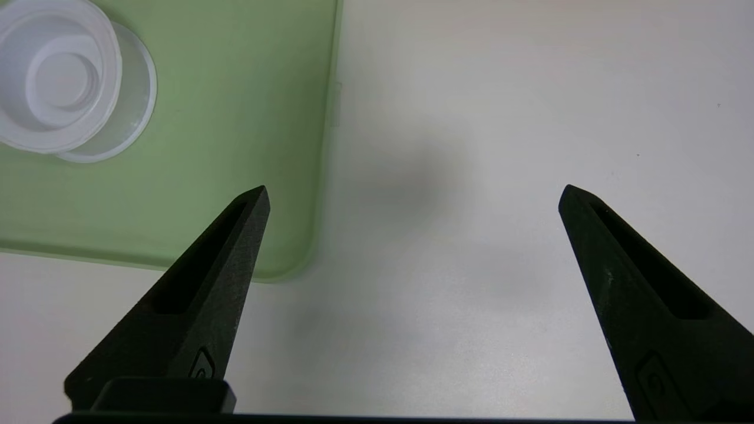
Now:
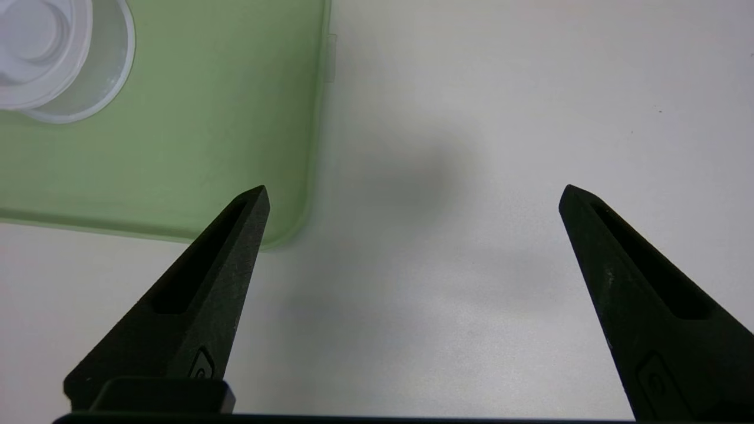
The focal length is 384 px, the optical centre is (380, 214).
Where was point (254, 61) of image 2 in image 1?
[265, 103]
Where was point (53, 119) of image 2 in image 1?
[81, 158]
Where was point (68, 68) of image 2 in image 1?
[98, 114]
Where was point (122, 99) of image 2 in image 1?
[144, 139]
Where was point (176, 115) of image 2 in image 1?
[194, 153]
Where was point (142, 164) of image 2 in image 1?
[162, 198]
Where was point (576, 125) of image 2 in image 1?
[560, 158]
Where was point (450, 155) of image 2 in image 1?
[445, 187]
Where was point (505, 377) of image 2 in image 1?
[501, 392]
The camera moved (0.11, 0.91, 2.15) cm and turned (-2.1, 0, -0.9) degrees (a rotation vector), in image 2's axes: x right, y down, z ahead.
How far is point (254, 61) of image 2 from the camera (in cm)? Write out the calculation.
Same point in image 1: (265, 103)
Lens distortion: small
Corrected for the turn = (265, 103) rotated by (2.1, 0, 0.9) degrees = (266, 86)
Shift in y = 86 − 61 = 25 px
Pixels from centre = 86 − 214 = -128 px
Depth = (focal length × move down − pixels from centre × move ahead) / shift = (384 × 0.91 − (-128) × 2.15) / 25 = (349.44 − (-275.2)) / 25 = 624.64 / 25 = 25.0 cm
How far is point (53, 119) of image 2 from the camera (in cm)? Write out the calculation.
Same point in image 1: (81, 158)
Lens distortion: small
Corrected for the turn = (81, 158) rotated by (2.1, 0, 0.9) degrees = (80, 139)
Shift in x = 80 − 53 = 27 px
Pixels from centre = 80 − 380 = -300 px
Depth = (focal length × move right − pixels from centre × move ahead) / shift = (384 × 0.11 − (-300) × 2.15) / 27 = (42.24 − (-645)) / 27 = 687.24 / 27 = 25.5 cm
